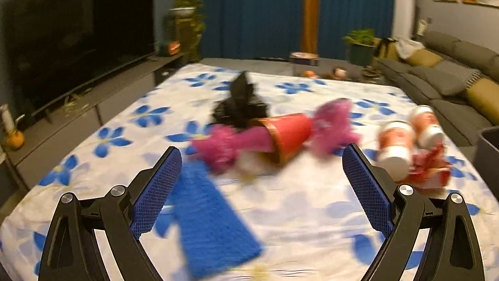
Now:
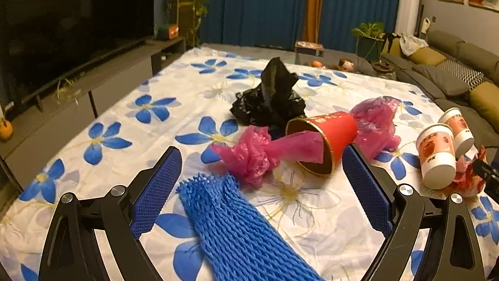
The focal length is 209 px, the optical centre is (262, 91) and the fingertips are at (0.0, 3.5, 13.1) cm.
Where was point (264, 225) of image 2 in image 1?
[221, 199]
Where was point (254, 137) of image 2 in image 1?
[220, 133]
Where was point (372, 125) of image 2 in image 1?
[327, 123]
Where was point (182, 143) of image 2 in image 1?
[172, 141]
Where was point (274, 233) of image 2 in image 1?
[228, 205]
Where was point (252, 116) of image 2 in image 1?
[230, 119]
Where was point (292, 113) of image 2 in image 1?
[253, 115]
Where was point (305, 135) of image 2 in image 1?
[257, 130]
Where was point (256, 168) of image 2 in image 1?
[220, 156]
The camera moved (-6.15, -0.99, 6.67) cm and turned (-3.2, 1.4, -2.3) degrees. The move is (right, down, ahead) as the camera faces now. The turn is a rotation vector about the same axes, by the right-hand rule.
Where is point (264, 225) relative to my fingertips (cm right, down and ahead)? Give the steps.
Match in image 1: (221, 199)
Lens distortion: too large to triangulate
Estimated depth: about 15.9 cm
Right of the camera: about 0.2 cm
Down from the camera: about 12.0 cm
From the fingertips = (right, down, depth) - fingertips = (0.2, 12.0, 15.9) - (0.0, 3.5, 13.1) = (0.2, 8.5, 2.8) cm
Between the fingers? no
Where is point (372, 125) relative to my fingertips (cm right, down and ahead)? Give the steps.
Match in image 1: (327, 123)
Lens distortion: too large to triangulate
Estimated depth: about 25.8 cm
Right of the camera: about 15.4 cm
Down from the camera: about 4.8 cm
From the fingertips = (right, down, depth) - fingertips = (15.4, 4.8, 25.8) - (0.0, 3.5, 13.1) = (15.4, 1.3, 12.7) cm
Between the fingers? no
